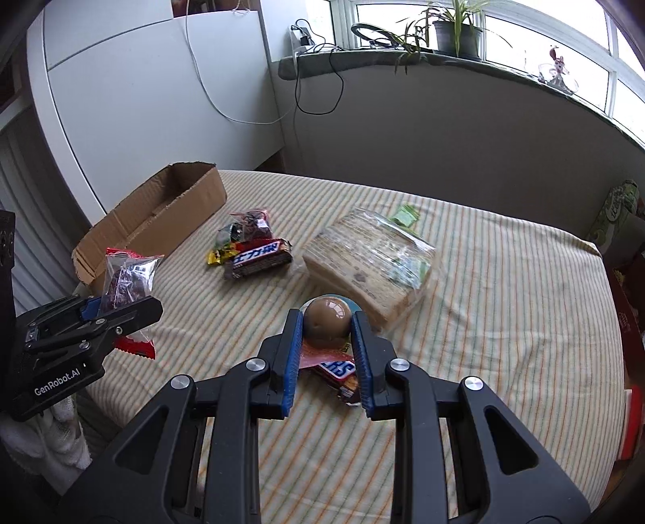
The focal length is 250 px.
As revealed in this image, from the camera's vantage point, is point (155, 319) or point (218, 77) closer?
point (155, 319)

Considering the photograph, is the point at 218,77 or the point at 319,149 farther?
the point at 319,149

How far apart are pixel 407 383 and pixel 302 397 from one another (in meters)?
0.128

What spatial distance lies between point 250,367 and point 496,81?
0.704 meters

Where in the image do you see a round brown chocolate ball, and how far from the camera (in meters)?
(326,322), 0.115 meters

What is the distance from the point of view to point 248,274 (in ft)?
0.854

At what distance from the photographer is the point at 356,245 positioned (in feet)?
0.722

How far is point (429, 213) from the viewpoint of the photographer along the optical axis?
29.5cm

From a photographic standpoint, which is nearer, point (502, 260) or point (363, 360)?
point (363, 360)

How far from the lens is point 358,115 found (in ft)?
2.042

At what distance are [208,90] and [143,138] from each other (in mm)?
211

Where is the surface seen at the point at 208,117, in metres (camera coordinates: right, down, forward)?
(-0.291, -0.343, 0.504)

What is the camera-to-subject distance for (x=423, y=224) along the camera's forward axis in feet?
0.928

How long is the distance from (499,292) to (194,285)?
330 millimetres

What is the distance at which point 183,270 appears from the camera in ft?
0.907

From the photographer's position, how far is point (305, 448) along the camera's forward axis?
5.44 inches

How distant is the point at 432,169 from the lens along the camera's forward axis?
24.84 inches

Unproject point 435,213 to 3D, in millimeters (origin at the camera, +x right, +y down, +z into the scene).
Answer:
(142, -53, 293)
